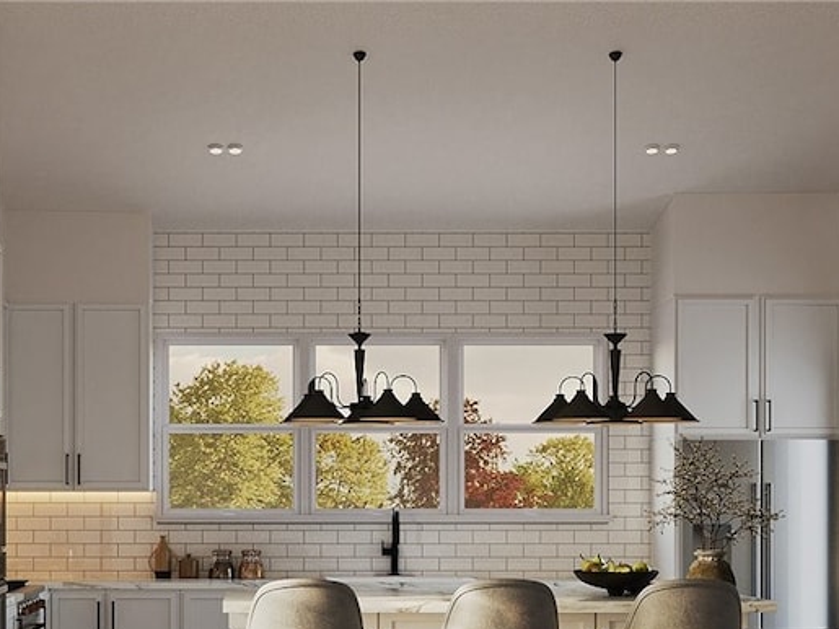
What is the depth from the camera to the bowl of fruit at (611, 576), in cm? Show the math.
Opposite edges: (573, 571), (653, 582)
Real size parallel to the image plane ≈ 36.2 cm
Size in the image = √((653 - 573)² + (582 - 571)²) = 81 px
Focal length ≈ 1380 px
Depth = focal length · real size / size in the image = 1380 · 36.2 / 81 = 616.7 cm
